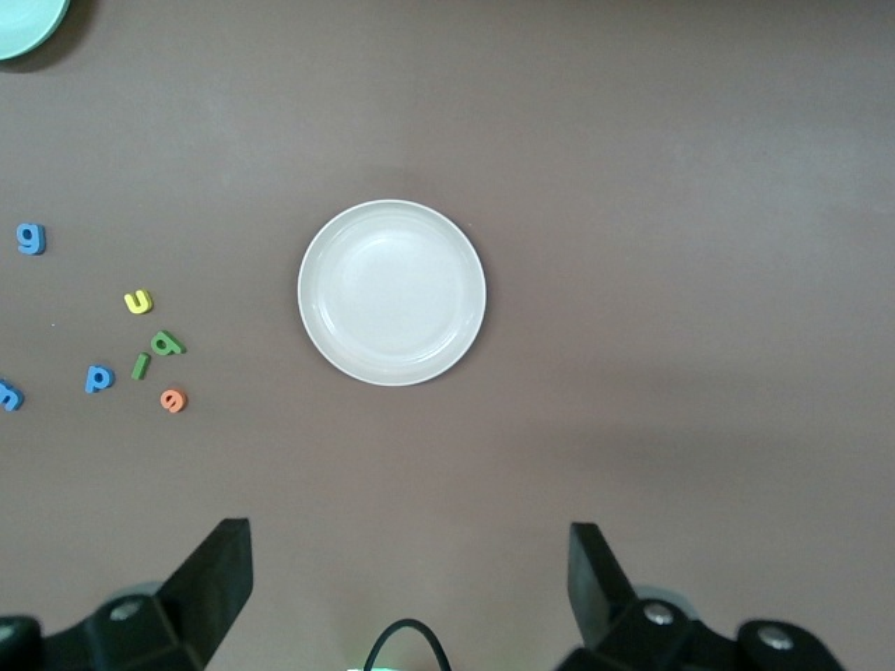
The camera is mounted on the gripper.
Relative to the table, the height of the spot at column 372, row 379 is two centimetres.
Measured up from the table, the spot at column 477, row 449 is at zero centimetres.
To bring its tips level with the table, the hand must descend forty-four centimetres.
